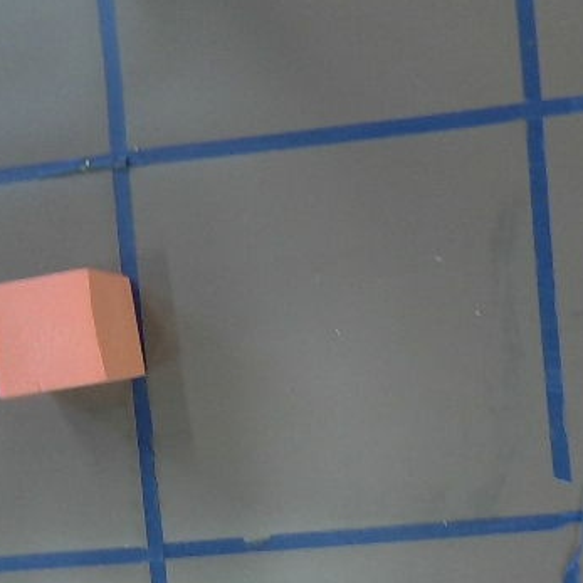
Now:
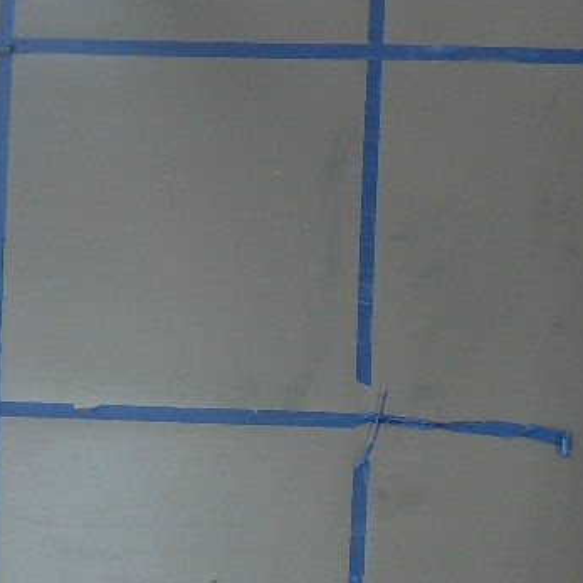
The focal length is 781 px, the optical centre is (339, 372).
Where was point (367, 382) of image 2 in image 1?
[566, 477]
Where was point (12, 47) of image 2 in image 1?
[128, 162]
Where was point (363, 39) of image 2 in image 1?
[519, 98]
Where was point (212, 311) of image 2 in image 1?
[384, 420]
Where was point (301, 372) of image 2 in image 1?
[491, 475]
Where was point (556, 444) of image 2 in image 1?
out of view
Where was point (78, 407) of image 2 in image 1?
[249, 541]
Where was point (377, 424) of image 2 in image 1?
out of view
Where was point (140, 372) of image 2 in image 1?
[312, 495]
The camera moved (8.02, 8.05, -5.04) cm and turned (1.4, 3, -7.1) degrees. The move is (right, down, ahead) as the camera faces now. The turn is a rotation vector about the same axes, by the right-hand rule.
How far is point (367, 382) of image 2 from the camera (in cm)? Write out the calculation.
In image 1: (566, 477)
Lens distortion: small
Corrected for the turn = (566, 477) rotated by (-1.4, -3, 7.1) degrees = (508, 519)
Parallax in x = 508 − 367 = 141 px
Pixels from centre = 508 − 339 = 169 px
Depth = (focal length × move right − pixels from centre × move ahead) / parallax = (781 × 8.02 − 169 × (-5.04)) / 141 = (6263.62 − (-851.76)) / 141 = 7115.38 / 141 = 50.5 cm
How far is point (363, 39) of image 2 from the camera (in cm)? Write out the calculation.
In image 1: (519, 98)
Lens distortion: small
Corrected for the turn = (519, 98) rotated by (-1.4, -3, 7.1) degrees = (506, 144)
Parallax in x = 506 − 363 = 143 px
Pixels from centre = 506 − 339 = 167 px
Depth = (focal length × move right − pixels from centre × move ahead) / parallax = (781 × 8.02 − 167 × (-5.04)) / 143 = (6263.62 − (-841.68)) / 143 = 7105.3 / 143 = 49.7 cm
